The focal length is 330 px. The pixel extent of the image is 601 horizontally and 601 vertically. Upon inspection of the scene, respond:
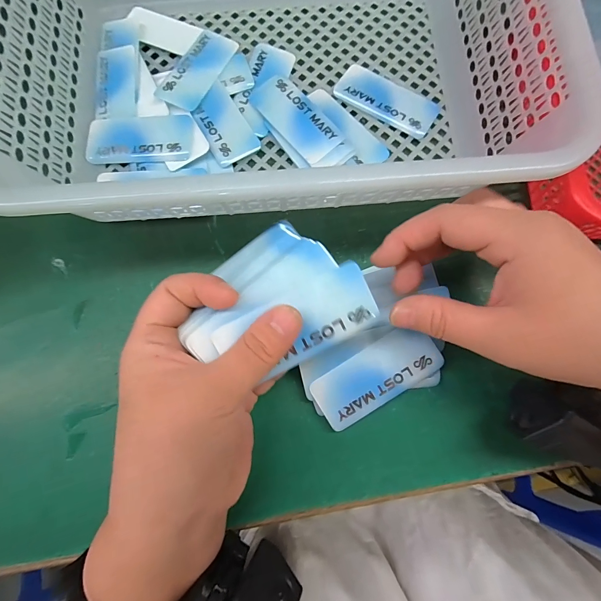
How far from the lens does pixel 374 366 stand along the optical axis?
0.207 metres

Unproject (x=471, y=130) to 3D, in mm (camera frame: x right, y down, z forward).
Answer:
(131, -131, 254)

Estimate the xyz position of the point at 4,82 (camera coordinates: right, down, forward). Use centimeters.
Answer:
(-18.3, -13.5, 20.4)

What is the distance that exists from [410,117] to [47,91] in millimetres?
267

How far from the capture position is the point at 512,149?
0.732 ft

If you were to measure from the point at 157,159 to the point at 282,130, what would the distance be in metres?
0.097

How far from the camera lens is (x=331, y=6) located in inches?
11.32

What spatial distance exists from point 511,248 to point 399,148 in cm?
15.1

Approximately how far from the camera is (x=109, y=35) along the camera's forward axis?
275 mm

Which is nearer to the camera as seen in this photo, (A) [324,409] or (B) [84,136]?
(A) [324,409]

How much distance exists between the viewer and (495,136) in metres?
0.238

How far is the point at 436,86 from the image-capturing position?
0.892 ft

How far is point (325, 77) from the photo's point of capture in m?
0.273

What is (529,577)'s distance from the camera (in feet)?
0.531

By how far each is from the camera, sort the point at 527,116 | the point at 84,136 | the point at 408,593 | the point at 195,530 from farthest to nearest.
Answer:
the point at 84,136 → the point at 527,116 → the point at 408,593 → the point at 195,530

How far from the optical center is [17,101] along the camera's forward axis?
0.210 metres

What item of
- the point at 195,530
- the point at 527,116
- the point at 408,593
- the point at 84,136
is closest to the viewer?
the point at 195,530

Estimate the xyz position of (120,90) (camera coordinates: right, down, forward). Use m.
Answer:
(-0.144, -0.169, 0.264)

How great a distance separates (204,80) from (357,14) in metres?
0.147

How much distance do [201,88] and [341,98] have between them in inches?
4.38

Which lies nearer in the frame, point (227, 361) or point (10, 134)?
point (227, 361)

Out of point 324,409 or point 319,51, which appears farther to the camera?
point 319,51

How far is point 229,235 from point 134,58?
0.170m
